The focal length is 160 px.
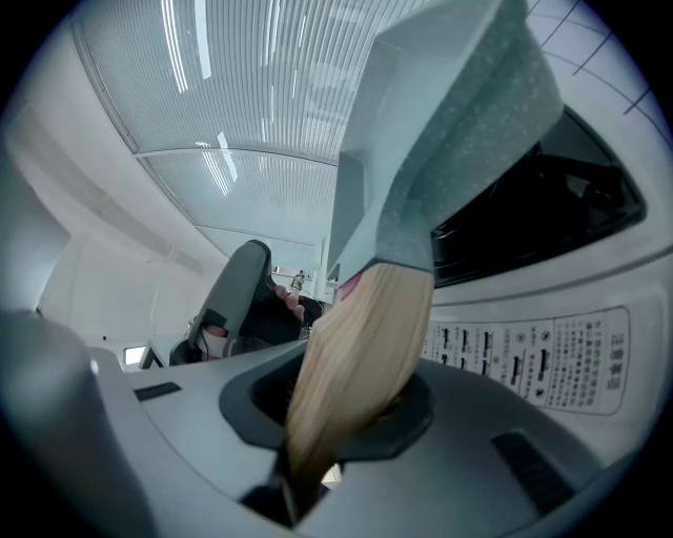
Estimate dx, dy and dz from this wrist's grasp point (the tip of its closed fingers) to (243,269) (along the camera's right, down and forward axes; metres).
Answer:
(-0.067, -0.050, 0.012)

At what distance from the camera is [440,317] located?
0.101 m

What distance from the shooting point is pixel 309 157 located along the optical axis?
0.750 m

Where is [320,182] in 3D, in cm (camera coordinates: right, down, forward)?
(-9.4, -51.9, 92.0)

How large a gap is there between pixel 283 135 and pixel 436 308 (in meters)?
0.908

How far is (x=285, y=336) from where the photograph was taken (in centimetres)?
15.9

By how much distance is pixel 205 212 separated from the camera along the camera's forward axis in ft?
4.248

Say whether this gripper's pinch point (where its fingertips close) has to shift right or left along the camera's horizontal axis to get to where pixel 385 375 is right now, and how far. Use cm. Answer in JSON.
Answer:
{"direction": "right", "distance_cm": 2.7}

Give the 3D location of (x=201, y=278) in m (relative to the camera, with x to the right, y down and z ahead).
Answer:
(-2.916, 0.283, 2.876)

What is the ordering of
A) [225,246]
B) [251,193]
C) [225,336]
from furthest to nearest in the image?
[225,246] > [251,193] > [225,336]

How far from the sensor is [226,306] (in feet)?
0.344

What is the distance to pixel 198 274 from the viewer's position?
282.3 cm

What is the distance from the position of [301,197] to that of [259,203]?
37.7 cm

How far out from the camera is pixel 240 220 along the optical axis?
141.0 cm

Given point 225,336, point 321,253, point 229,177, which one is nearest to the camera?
point 225,336

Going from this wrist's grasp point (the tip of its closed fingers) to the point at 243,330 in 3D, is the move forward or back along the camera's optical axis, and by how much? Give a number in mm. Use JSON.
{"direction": "forward", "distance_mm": 33}

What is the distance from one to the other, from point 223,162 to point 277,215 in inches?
24.11

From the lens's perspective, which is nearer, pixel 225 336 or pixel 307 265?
pixel 225 336

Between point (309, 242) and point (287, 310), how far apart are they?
1.643 m

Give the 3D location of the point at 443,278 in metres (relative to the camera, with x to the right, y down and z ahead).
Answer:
(0.082, 0.010, 0.108)

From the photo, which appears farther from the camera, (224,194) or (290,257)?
(290,257)

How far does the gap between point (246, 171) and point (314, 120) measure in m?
0.558

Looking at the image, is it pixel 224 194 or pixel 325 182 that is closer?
pixel 325 182

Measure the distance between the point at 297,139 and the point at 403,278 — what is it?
0.887 m

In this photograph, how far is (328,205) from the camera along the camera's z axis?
1131 millimetres

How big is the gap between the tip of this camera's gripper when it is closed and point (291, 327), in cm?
6.9

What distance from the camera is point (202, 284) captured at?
2880 millimetres
